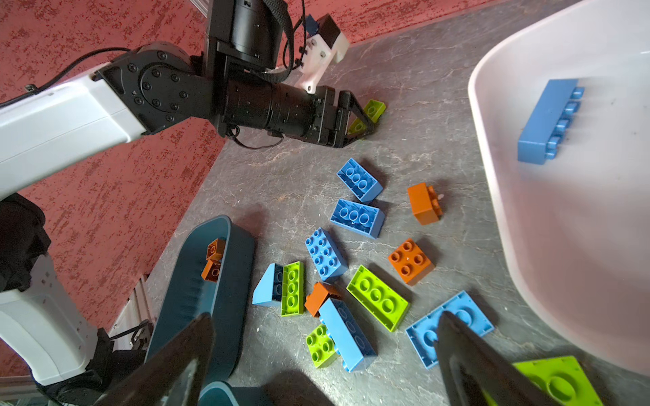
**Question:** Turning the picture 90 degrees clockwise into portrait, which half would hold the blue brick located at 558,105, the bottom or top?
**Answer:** bottom

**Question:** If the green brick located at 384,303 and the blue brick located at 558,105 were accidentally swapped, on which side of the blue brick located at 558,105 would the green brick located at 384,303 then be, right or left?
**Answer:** right

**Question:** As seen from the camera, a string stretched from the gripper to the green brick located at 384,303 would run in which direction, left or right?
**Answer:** right

